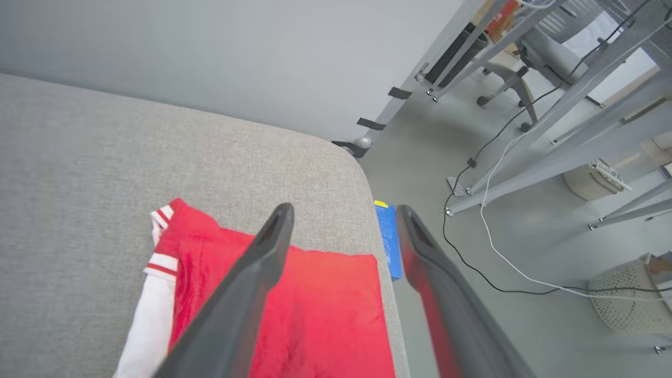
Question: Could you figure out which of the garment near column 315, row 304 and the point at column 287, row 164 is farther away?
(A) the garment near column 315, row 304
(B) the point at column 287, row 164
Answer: B

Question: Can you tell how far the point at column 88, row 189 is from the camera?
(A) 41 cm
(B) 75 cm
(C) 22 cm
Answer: C

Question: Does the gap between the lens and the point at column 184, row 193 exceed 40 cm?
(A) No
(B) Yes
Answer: A

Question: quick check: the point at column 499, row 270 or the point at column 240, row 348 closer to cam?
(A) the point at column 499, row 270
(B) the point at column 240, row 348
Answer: B

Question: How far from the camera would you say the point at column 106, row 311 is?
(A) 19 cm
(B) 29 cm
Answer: A

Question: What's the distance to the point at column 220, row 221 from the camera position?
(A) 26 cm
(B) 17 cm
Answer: A

